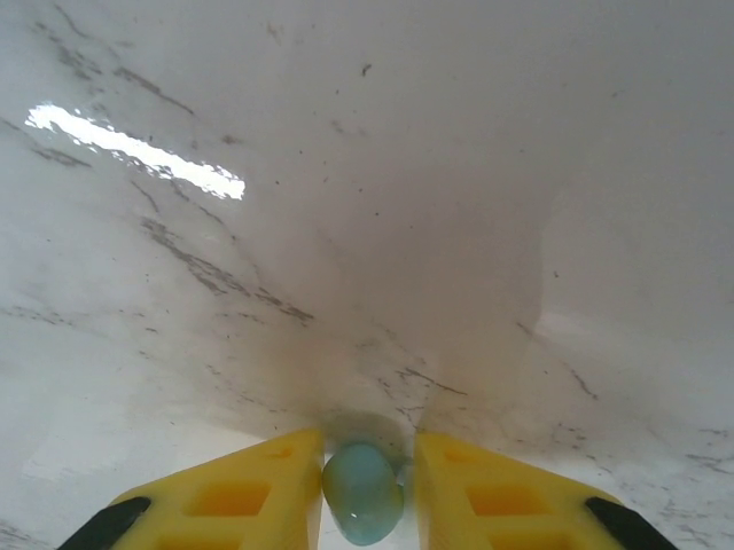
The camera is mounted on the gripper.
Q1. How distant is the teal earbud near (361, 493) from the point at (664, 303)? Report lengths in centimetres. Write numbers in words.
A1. Six centimetres.

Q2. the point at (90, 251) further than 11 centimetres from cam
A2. Nope.

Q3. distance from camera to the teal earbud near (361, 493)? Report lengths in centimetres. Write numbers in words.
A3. Nine centimetres.

